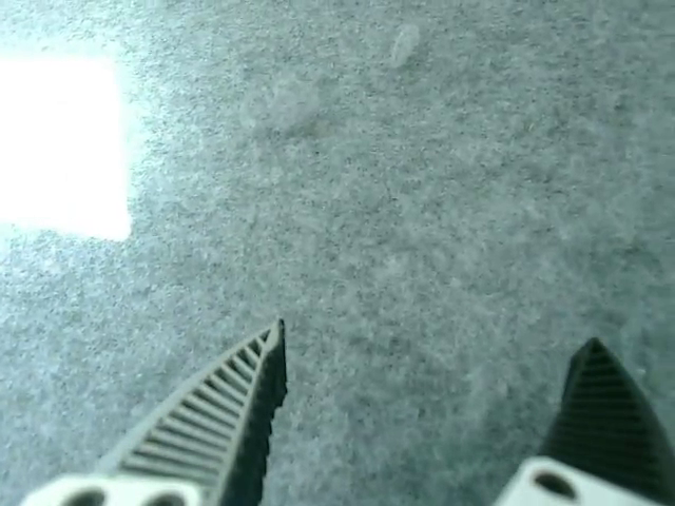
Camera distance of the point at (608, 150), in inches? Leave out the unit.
8.0
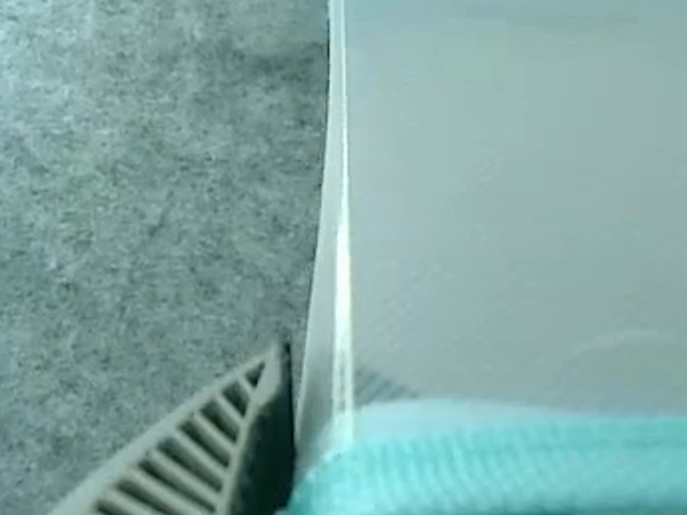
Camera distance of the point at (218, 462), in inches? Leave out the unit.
4.2
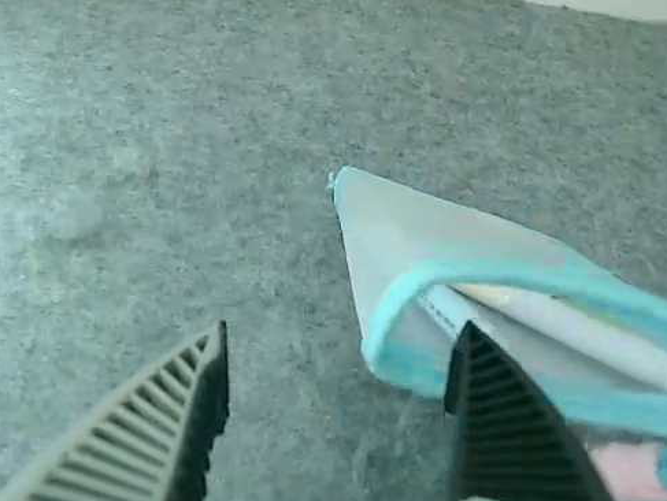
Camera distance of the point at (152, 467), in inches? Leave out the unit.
3.4
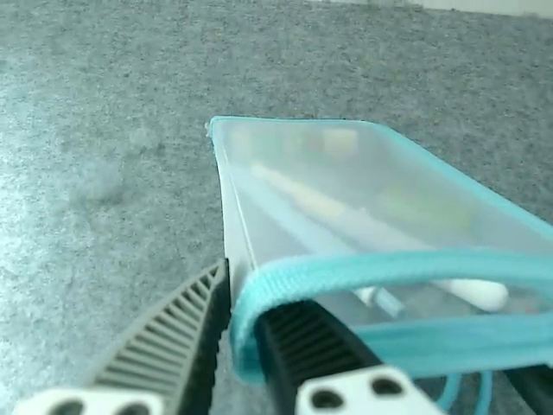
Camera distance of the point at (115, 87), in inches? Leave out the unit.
12.3
